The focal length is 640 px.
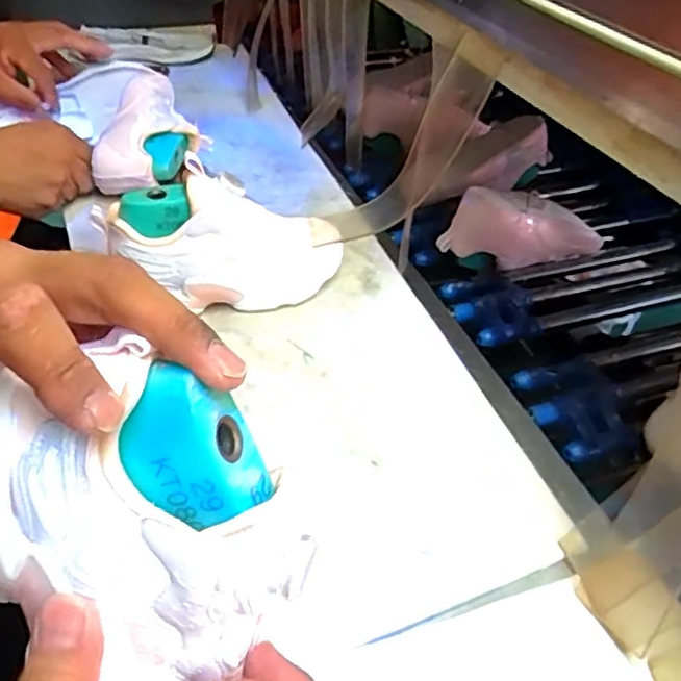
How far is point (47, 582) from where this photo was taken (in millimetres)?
214

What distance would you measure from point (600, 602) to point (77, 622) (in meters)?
0.273

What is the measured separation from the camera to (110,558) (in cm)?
21.5

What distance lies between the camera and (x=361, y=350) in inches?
19.68

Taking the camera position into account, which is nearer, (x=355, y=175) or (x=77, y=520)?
(x=77, y=520)

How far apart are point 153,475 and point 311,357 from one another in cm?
28.2

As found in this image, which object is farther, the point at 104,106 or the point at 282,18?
the point at 282,18

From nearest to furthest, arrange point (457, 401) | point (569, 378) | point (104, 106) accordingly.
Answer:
point (457, 401) → point (569, 378) → point (104, 106)

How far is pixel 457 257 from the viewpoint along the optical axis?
0.665 m

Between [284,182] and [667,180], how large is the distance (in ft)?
1.512

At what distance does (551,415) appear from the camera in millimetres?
519

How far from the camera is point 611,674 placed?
0.324m

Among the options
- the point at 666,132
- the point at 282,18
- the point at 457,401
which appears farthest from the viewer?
the point at 282,18

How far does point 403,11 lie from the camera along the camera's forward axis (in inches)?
21.92

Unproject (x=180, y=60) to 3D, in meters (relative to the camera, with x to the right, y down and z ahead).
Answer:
(-0.243, -0.425, 0.975)

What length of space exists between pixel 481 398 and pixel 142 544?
0.308m

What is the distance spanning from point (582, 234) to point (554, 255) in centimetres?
3.6

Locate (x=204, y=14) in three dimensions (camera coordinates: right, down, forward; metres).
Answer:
(-0.224, -0.538, 1.058)

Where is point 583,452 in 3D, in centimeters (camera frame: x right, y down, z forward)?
(19.0, 8.7, 50.1)

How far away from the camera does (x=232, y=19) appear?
1148 millimetres

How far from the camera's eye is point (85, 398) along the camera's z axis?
194 mm

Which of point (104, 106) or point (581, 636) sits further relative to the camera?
point (104, 106)

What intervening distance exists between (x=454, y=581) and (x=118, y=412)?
0.239 metres
